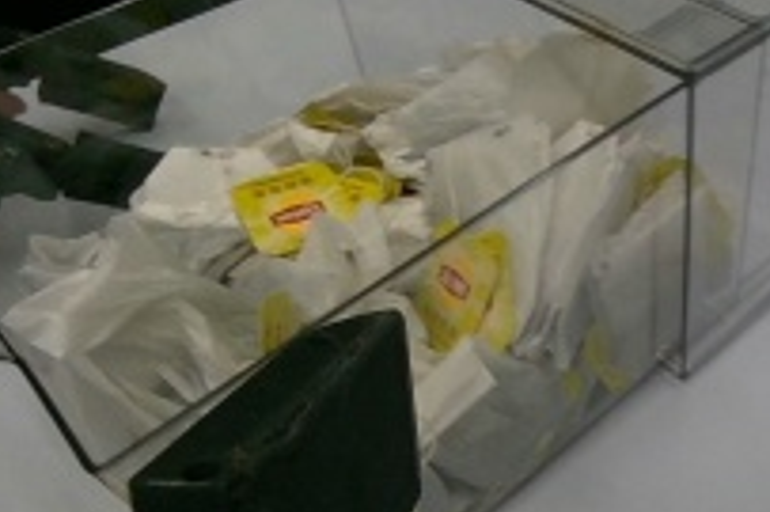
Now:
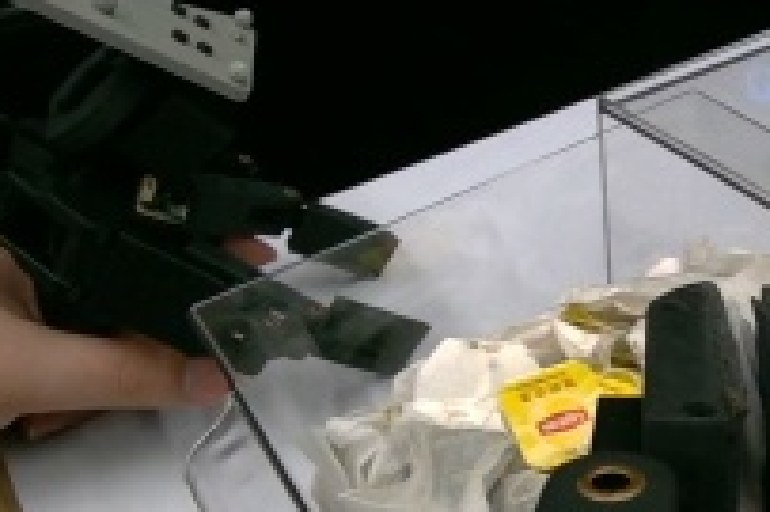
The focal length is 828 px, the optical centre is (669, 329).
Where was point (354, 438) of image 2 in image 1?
[76, 244]
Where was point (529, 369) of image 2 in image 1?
[265, 171]
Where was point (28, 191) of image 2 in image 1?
out of view
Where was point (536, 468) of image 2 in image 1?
[267, 254]
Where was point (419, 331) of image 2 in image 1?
[159, 158]
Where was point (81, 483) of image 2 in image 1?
out of view
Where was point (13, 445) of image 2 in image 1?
out of view
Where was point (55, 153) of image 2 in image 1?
out of view
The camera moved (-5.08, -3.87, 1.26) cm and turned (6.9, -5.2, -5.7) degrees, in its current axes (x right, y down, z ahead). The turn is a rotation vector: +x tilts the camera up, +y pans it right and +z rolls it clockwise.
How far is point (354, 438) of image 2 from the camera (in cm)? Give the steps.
Match in image 1: (76, 244)
Lens distortion: small
Corrected for the turn = (76, 244) rotated by (-6.9, 5.2, 5.7) degrees = (193, 295)
Disparity in x = 193 - 354 = -161 px
Pixels from centre = 193 - 669 = -476 px
Depth = (focal length * move right - pixels from centre * move ahead) / disparity = (828 * (-5.08) - (-476) * 1.26) / (-161) = (-4206.24 - (-599.76)) / (-161) = -3606.48 / (-161) = 22.4 cm
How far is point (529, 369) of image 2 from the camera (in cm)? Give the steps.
Match in image 1: (265, 171)
Lens distortion: small
Corrected for the turn = (265, 171) rotated by (-6.9, 5.2, 5.7) degrees = (372, 243)
Disparity in x = 372 - 529 = -157 px
Pixels from centre = 372 - 669 = -297 px
Depth = (focal length * move right - pixels from centre * move ahead) / disparity = (828 * (-5.08) - (-297) * 1.26) / (-157) = (-4206.24 - (-374.22)) / (-157) = -3832.02 / (-157) = 24.4 cm
